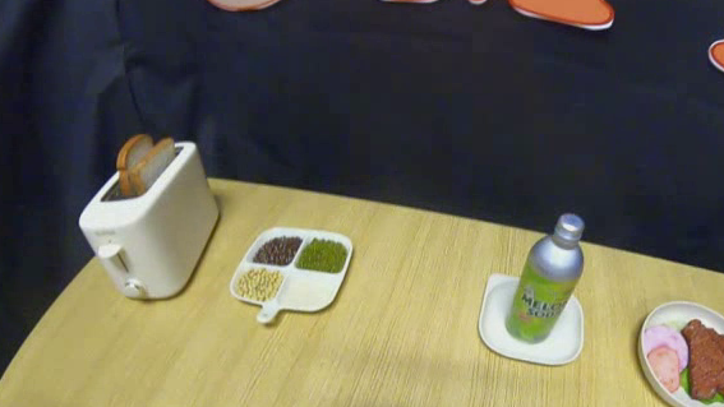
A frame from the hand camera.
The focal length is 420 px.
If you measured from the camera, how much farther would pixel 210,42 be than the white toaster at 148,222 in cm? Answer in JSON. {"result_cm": 28.2}
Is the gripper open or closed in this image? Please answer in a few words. No gripper is visible.
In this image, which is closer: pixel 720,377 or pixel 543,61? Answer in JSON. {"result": "pixel 720,377"}
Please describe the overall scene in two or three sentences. Several food-related items are arranged on a light wood-grain table in front of a dark cloth backdrop. They include a white appliance holding slices of bread, a divided white dish with small beans or grains, and a green and silver drink container on a white plate. A bowl of food is partly visible at the right edge, and parts of orange shapes appear along the top of the backdrop.
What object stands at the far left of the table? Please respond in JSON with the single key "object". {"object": "toaster"}
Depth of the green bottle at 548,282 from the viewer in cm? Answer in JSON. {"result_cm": 37.6}
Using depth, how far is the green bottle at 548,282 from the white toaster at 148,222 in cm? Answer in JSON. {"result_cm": 46.4}
